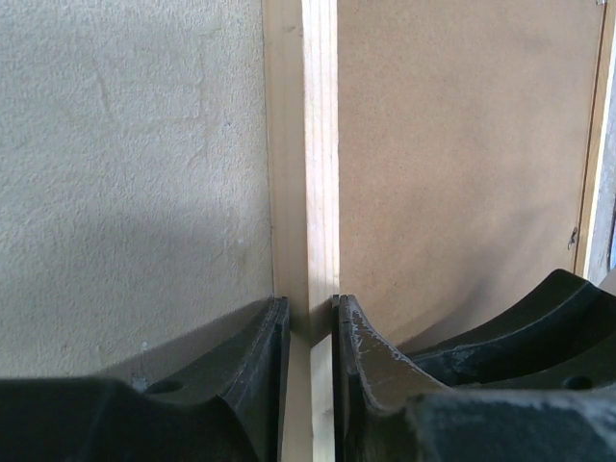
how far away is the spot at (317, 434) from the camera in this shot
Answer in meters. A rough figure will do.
0.16 metres
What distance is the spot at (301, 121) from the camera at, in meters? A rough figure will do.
0.13 metres
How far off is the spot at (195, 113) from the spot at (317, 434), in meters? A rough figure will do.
0.12 metres
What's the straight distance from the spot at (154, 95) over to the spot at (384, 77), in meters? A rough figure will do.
0.09 metres
